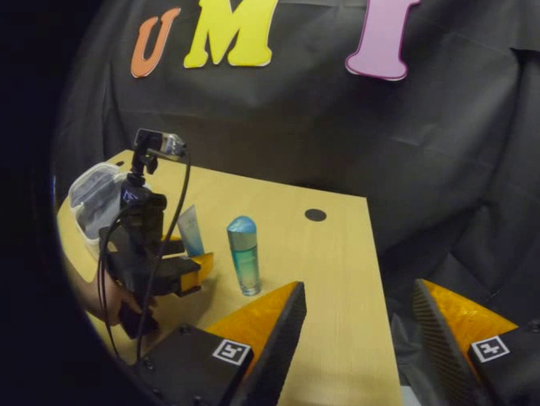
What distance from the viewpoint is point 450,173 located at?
64.9 centimetres

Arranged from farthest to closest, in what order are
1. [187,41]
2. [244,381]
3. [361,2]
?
[187,41] > [361,2] > [244,381]

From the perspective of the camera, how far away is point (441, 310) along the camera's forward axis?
3.66 inches

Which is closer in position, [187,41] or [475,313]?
[475,313]

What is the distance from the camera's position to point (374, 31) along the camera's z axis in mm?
527

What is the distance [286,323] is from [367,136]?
0.680m

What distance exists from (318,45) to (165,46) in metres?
0.524

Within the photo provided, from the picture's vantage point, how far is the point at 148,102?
0.814 m

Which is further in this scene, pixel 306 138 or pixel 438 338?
pixel 306 138

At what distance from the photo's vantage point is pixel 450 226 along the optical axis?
73.9 cm

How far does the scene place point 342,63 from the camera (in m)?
0.597

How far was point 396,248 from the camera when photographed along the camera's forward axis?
32.67 inches

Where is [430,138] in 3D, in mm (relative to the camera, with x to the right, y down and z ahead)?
(442, -212, 627)

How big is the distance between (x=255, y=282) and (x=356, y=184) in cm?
48.6

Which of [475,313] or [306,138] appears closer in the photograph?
[475,313]

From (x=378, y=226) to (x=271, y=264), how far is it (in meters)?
0.452

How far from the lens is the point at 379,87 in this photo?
602 mm

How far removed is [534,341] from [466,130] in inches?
30.00

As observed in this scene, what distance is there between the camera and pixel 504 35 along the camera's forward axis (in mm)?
398

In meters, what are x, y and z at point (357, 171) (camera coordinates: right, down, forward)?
(0.254, -0.105, 0.735)

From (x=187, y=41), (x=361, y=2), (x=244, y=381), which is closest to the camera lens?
(x=244, y=381)

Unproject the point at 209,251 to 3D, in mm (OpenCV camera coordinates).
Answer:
(-132, 112, 539)

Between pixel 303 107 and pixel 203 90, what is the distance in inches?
12.87
